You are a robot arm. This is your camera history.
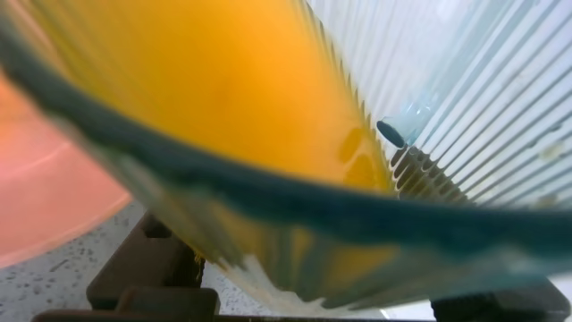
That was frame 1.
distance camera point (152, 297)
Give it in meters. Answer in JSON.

{"answer_m": 0.061}

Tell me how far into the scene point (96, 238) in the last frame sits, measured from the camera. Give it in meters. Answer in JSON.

{"answer_m": 0.150}

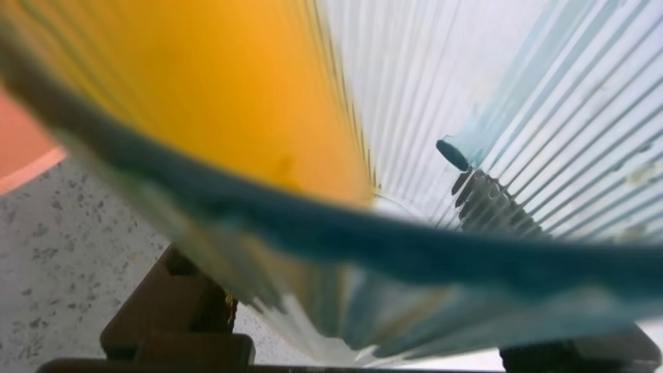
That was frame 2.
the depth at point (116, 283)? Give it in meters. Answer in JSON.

{"answer_m": 0.168}

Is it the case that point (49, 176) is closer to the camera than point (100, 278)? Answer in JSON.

{"answer": true}

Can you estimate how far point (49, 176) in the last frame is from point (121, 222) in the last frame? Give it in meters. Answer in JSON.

{"answer_m": 0.040}

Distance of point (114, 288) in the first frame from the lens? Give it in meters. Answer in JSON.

{"answer_m": 0.064}

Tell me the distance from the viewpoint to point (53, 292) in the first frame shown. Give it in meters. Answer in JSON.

{"answer_m": 0.131}

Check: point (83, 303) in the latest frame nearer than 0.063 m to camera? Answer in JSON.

{"answer": false}

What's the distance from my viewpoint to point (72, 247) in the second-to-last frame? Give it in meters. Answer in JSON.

{"answer_m": 0.140}

